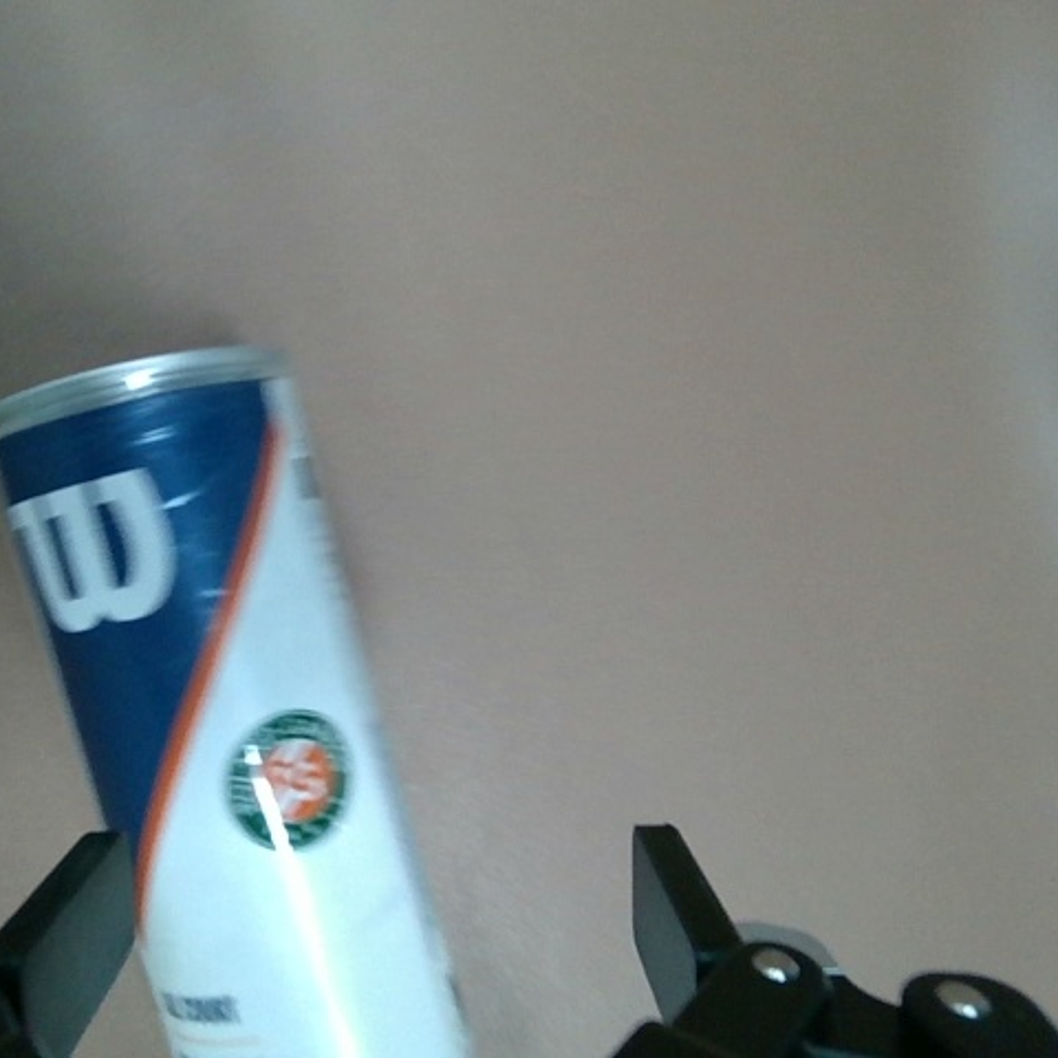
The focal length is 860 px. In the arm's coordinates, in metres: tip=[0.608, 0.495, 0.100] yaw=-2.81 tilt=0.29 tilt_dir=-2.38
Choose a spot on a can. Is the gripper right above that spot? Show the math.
Can: pixel (166, 519)
Where the gripper would land: (361, 807)
Offset right in the image ≈ -0.040 m
Offset up in the image ≈ 0.063 m
Image right, in the arm's axes = (cos(yaw), sin(yaw)) = (cos(-2.81), sin(-2.81)) = (-0.946, -0.326)
Image up, in the arm's axes = (-sin(yaw), cos(yaw)) = (0.326, -0.946)
Move = offset right × image right + offset up × image up = -0.040 × (-0.946, -0.326) + 0.063 × (0.326, -0.946) = (0.058, -0.047) m
Goal = tip + move = (0.608, 0.495) + (0.058, -0.047) = (0.666, 0.448) m
Length of the move = √(0.058² + (-0.047)²) = 0.075 m
Lined up (within 0.02 m)? 0.075 ≥ 0.02, so no
